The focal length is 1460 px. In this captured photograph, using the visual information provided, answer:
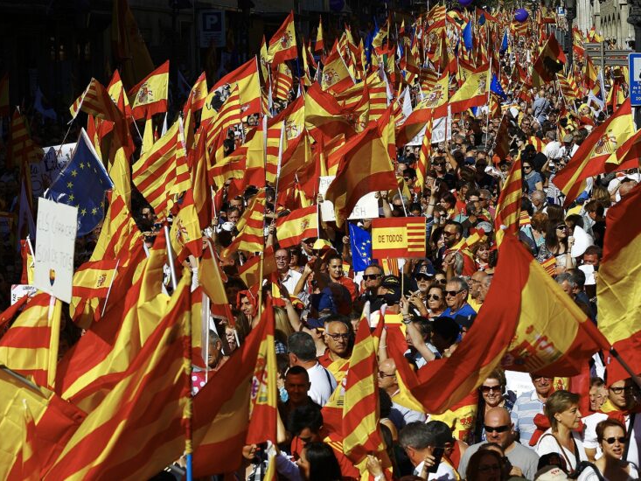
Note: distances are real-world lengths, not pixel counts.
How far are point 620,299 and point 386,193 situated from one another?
28.3 ft

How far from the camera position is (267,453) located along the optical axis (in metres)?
7.56

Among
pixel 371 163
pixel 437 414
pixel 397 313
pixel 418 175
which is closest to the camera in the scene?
pixel 437 414

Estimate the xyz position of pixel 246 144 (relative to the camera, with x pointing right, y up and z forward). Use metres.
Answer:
(-0.84, 1.08, 16.54)

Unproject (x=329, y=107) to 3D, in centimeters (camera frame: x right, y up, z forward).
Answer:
(10, 157, 1723)

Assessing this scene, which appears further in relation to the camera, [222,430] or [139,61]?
[139,61]

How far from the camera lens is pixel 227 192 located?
1784 centimetres

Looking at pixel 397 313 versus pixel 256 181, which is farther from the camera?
pixel 256 181

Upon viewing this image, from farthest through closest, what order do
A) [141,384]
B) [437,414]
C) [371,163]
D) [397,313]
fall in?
[371,163], [397,313], [437,414], [141,384]

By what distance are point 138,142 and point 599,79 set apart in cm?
891

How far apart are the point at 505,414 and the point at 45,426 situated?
2512 mm

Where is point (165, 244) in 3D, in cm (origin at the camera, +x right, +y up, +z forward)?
(-99, -3, 936)

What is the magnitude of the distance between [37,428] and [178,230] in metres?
6.36

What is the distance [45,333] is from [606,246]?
3.09 meters

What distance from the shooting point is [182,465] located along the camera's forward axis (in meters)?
7.14

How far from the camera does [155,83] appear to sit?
20.3m

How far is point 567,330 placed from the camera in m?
7.30

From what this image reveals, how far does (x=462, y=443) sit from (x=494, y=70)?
87.1 feet

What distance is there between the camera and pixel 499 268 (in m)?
7.36

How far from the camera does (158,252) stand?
898cm

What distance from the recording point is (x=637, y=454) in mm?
7681

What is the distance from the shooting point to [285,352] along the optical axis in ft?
32.3

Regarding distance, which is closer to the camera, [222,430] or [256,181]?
[222,430]
